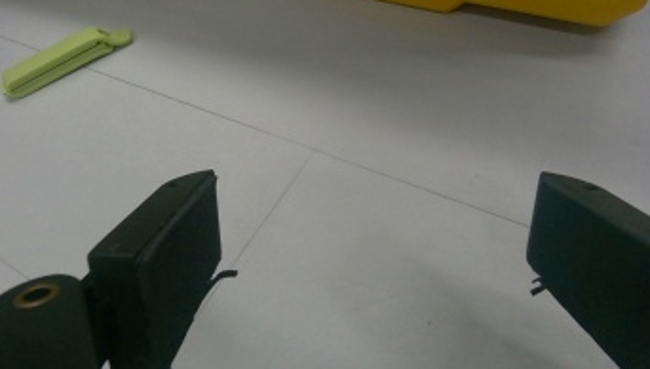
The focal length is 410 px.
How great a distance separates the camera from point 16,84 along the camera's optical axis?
20.5 cm

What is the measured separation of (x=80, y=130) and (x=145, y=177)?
1.96 inches

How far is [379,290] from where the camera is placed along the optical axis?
128mm

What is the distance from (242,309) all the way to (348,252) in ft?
0.12

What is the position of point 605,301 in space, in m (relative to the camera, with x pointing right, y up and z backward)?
(0.050, -0.021, -0.073)

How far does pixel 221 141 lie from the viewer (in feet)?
0.57

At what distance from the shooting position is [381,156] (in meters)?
0.16

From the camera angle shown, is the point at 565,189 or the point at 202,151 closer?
the point at 565,189

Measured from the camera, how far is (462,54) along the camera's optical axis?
18.4 cm

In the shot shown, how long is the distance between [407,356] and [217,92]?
0.14m

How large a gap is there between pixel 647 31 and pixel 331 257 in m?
0.17

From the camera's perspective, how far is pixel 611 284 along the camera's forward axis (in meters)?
0.07

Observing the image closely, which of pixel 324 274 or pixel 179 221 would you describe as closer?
pixel 179 221

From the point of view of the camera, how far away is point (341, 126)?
0.17 m

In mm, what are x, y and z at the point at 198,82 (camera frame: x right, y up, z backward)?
(-60, 49, -197)

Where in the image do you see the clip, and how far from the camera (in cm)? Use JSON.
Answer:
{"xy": [61, 61], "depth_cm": 21.0}

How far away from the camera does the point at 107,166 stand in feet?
0.57

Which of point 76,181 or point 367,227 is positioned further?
point 76,181
